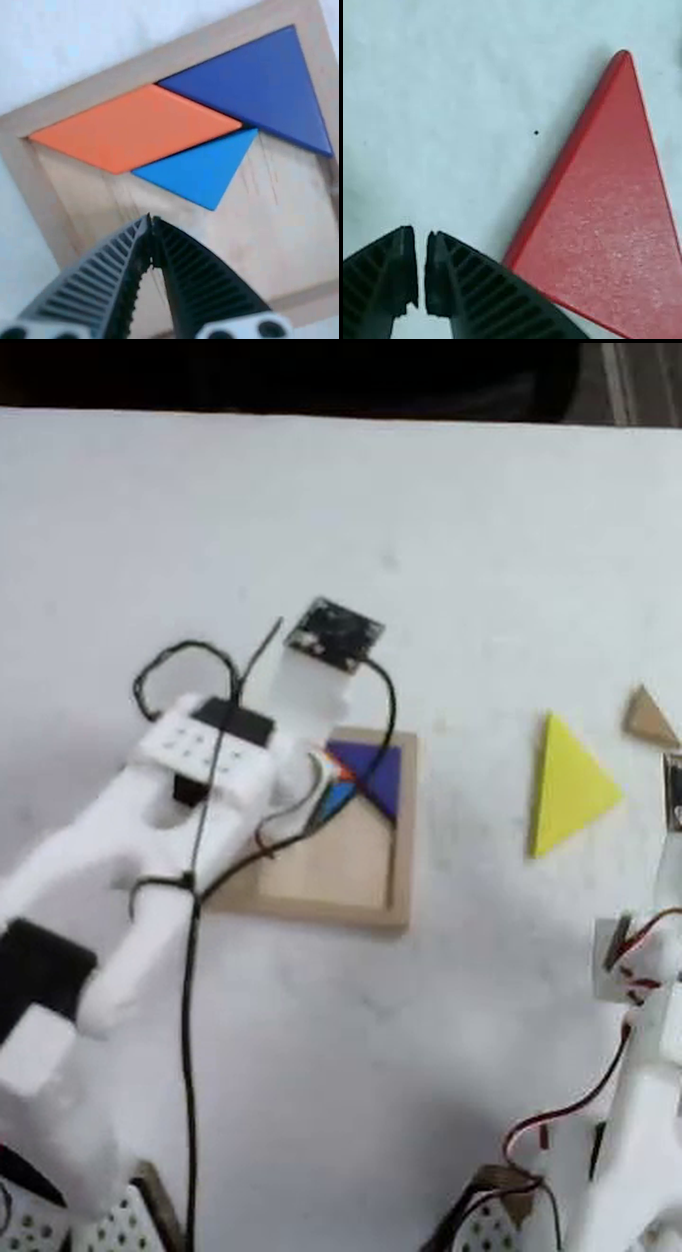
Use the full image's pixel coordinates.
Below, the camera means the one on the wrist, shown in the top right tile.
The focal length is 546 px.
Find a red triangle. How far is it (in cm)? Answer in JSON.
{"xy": [615, 227], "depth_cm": 14.2}
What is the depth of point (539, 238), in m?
0.141
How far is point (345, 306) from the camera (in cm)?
9.9
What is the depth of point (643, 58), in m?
0.145
